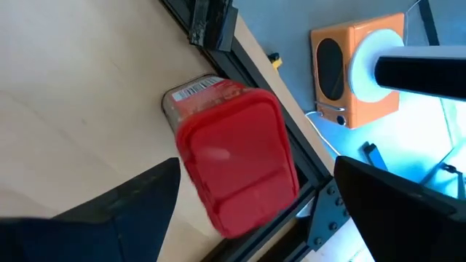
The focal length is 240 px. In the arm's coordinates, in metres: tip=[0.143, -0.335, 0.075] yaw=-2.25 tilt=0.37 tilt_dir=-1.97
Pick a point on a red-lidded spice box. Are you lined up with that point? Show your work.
Red-lidded spice box: pixel (233, 157)
Spot straight below the gripper: (254, 171)
Gap right in the picture ≈ -0.011 m
Gap up in the picture ≈ 0.009 m
Picture right, in the arm's axes = (cos(yaw), sin(yaw)) = (cos(-2.25), sin(-2.25)) = (-0.628, -0.778)
Picture up, in the arm's axes = (-sin(yaw), cos(yaw)) = (0.778, -0.628)
Move = gap right · picture right + gap up · picture up = -0.011 · (-0.628, -0.778) + 0.009 · (0.778, -0.628) = (0.014, 0.003) m
Goal = tip + move = (0.143, -0.335) + (0.014, 0.003) = (0.157, -0.332) m
Distance to move = √(0.014² + 0.003²) = 0.014 m
Lined up (within 0.02 m)? 0.014 < 0.02, so yes
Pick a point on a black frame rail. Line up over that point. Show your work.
Black frame rail: pixel (245, 70)
Spot straight below the gripper: (254, 171)
Gap right in the picture ≈ 0.021 m (measured parallel to the ground, though from here the point appears left of the landing spot)
Gap up in the picture ≈ 0.044 m
Picture right, in the arm's axes = (cos(yaw), sin(yaw)) = (cos(-2.25), sin(-2.25)) = (-0.628, -0.778)
Picture up, in the arm's axes = (-sin(yaw), cos(yaw)) = (0.778, -0.628)
Move = gap right · picture right + gap up · picture up = 0.021 · (-0.628, -0.778) + 0.044 · (0.778, -0.628) = (0.021, -0.044) m
Goal = tip + move = (0.143, -0.335) + (0.021, -0.044) = (0.164, -0.379) m
Distance to move = √(0.021² + (-0.044)²) = 0.049 m
Lined up before the move (within 0.02 m)? 0.049 ≥ 0.02, so no
